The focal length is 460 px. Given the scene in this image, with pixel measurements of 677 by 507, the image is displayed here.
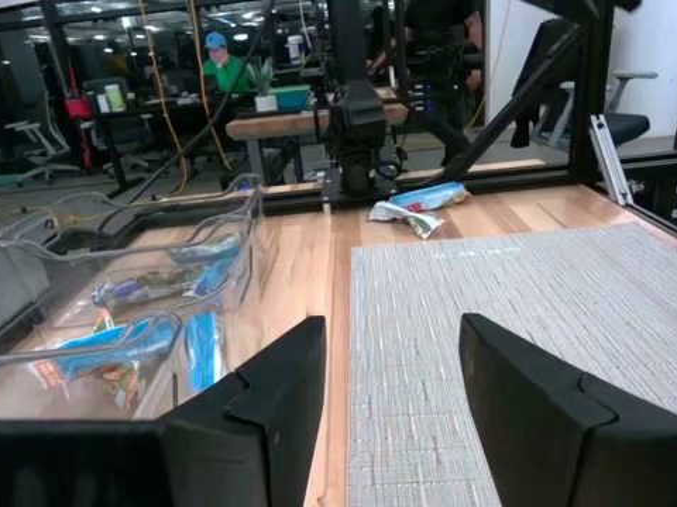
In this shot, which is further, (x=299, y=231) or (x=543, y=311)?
(x=299, y=231)

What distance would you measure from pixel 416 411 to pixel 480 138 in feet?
1.70

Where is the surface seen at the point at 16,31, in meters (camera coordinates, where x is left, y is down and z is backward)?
(2.838, -1.959, -4.116)

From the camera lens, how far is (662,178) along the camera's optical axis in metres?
0.72

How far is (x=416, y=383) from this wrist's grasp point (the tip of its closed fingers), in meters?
0.25

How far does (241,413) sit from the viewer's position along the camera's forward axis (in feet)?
0.20

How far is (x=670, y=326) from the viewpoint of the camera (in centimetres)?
36.5

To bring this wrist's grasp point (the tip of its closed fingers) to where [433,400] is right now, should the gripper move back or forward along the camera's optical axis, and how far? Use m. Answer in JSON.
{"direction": "forward", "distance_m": 0.216}

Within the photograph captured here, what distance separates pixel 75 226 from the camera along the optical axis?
0.65m

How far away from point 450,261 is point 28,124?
16.322 feet

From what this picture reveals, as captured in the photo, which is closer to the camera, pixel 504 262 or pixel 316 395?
pixel 316 395

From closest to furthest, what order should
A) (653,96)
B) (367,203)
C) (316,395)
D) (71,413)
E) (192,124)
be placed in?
(316,395) → (71,413) → (367,203) → (653,96) → (192,124)

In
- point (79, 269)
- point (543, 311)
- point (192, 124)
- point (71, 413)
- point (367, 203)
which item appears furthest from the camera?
point (192, 124)

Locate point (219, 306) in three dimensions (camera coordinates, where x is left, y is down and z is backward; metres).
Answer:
(0.117, 0.052, -0.453)

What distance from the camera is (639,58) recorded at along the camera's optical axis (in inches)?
123.89

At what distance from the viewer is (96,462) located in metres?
0.04

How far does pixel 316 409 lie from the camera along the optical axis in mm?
92

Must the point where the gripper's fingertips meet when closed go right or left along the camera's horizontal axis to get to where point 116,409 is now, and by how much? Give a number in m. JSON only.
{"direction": "left", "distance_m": 0.186}

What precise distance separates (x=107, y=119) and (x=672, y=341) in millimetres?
4185

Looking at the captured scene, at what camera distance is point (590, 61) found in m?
0.66

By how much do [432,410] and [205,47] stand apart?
12.573ft

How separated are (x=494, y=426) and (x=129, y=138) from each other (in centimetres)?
466.7

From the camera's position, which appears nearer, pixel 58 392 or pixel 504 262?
pixel 58 392

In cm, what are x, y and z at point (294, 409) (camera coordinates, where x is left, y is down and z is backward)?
(0.7, 2.5, -7.3)

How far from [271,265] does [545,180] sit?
470 mm

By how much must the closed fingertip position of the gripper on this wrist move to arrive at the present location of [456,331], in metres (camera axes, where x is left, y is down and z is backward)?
(-0.090, 0.049, -0.289)

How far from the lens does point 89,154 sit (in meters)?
4.43
